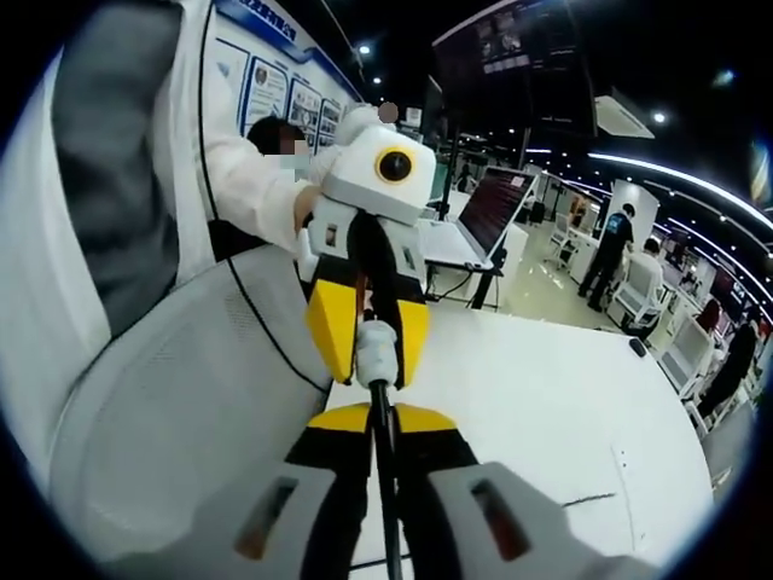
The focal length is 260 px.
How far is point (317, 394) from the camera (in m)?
0.373
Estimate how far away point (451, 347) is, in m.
0.523
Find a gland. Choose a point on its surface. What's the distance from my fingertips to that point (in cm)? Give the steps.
Where the fingertips would meet: pixel (393, 408), depth ≈ 12.5 cm
Gland: pixel (376, 343), depth ≈ 11.2 cm
Ahead = object depth − fingertip depth = 11.2 − 12.5 = -1.3 cm
Right of the fingertips ≈ -0.8 cm
Down from the fingertips ≈ -3.9 cm
Straight-line distance = √(ahead² + right² + down²) = √((-1.3)² + (-0.8)² + (-3.9)²) = 4.2 cm
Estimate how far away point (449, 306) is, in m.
0.666
